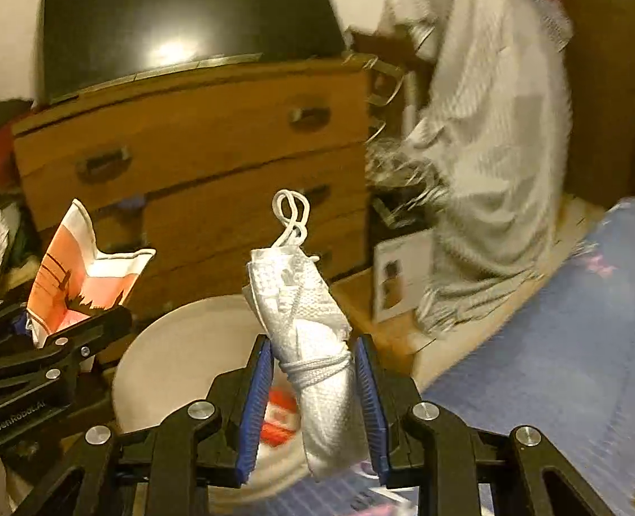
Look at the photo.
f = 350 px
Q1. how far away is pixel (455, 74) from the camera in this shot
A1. 40.5 in

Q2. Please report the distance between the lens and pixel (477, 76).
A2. 39.3 in

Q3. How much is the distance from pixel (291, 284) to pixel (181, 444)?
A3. 3.0 in

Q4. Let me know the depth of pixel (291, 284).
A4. 5.2 in

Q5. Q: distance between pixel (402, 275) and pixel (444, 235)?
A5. 7.2 in

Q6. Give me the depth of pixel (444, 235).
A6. 40.8 in

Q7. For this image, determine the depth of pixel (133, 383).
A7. 12.9 in

